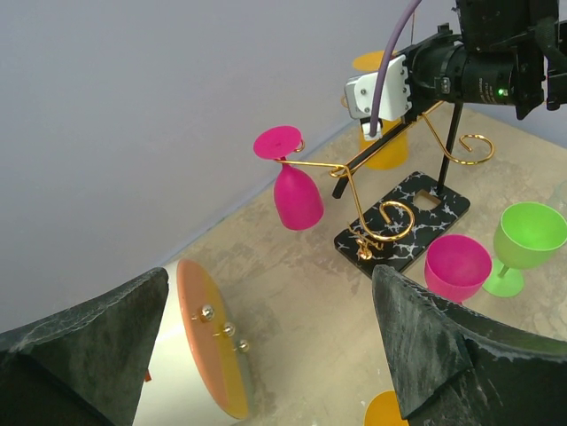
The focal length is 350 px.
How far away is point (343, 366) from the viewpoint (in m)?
0.574

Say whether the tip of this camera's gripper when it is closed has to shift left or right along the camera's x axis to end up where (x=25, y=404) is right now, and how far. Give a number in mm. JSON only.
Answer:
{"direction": "left", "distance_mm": 44}

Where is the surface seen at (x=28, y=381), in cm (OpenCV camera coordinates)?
(-5.2, 3.3, 6.8)

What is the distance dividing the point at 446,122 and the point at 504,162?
17.9cm

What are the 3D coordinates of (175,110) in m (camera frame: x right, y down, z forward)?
(-0.202, -0.190, 0.619)

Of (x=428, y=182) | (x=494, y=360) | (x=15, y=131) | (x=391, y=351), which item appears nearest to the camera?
(x=494, y=360)

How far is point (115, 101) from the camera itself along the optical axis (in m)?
0.546

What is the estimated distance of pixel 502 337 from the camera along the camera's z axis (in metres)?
0.073

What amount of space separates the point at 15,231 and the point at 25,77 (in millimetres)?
246

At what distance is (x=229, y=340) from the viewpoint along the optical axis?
524mm

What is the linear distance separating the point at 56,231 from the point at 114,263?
0.463 ft

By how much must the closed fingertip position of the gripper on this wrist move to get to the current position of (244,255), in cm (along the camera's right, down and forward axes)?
(-8.4, 5.9, 59.7)

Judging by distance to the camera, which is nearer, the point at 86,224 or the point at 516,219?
the point at 516,219

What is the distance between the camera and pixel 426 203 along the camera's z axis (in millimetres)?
716

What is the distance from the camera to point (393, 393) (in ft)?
1.308

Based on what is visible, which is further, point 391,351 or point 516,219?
point 516,219

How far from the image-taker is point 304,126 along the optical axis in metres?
0.850

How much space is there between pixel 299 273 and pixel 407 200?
274 mm

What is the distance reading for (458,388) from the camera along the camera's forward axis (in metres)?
0.077

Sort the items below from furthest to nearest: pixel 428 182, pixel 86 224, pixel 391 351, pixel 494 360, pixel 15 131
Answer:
pixel 428 182, pixel 86 224, pixel 15 131, pixel 391 351, pixel 494 360

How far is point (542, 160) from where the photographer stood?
0.744m

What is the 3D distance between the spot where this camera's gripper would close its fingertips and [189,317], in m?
0.296

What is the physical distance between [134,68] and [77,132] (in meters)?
0.134

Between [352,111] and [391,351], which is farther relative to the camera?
[352,111]

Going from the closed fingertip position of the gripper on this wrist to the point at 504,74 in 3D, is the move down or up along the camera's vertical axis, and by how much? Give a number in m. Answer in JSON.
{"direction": "up", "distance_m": 0.152}

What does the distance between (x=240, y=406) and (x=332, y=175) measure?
328 mm

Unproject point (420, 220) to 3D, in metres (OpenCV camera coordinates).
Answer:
(0.266, 0.009, 0.690)
